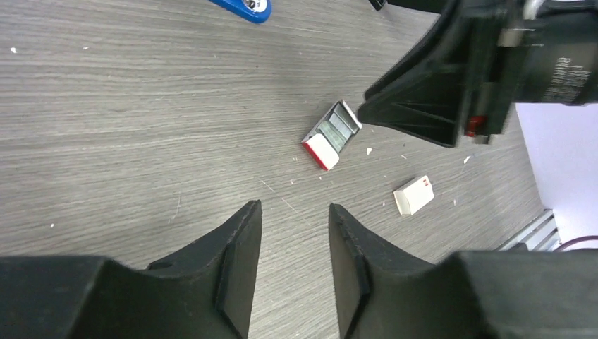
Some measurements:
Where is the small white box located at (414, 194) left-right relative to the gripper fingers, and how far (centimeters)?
13.9 cm to the right
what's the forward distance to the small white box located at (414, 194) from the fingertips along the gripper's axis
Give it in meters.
0.128 m
